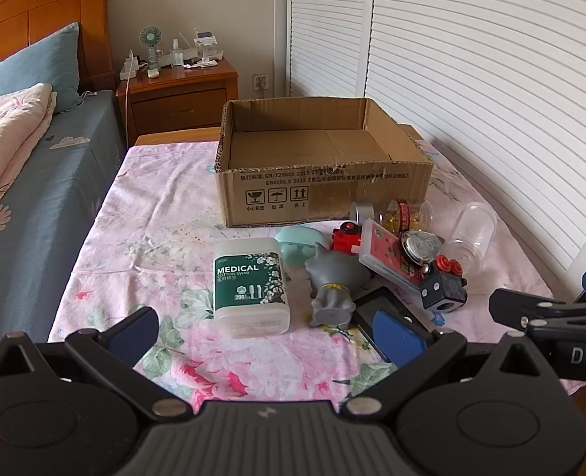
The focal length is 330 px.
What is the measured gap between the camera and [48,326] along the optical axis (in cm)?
37.1

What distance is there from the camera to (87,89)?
109.1 centimetres

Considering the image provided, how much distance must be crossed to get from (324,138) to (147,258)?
35.4 cm

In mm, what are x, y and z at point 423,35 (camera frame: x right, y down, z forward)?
(315, -465, 617)

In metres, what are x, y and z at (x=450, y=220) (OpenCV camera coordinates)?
(0.214, -0.023, 0.411)

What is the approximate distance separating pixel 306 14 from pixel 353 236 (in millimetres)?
1283

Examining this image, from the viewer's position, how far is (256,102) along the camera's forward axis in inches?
20.66

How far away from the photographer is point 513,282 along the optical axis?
0.326 meters

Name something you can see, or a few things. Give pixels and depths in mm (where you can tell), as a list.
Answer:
- clear jar [472,234]
- open cardboard box [322,194]: 370 mm
- grey figurine [333,285]: 282 mm
- wooden nightstand [177,96]: 1129 mm
- cotton swab box [251,289]: 269 mm

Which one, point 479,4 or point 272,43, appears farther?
point 272,43

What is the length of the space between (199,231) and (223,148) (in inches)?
4.16

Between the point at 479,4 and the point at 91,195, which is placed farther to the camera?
the point at 91,195

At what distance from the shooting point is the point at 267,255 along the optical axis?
29.7cm

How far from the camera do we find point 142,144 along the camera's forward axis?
55.3 centimetres

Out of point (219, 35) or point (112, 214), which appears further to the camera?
point (219, 35)

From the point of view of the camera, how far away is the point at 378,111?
1.679 ft

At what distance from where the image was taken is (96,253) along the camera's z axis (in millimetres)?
345

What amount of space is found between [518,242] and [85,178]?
38.33 inches
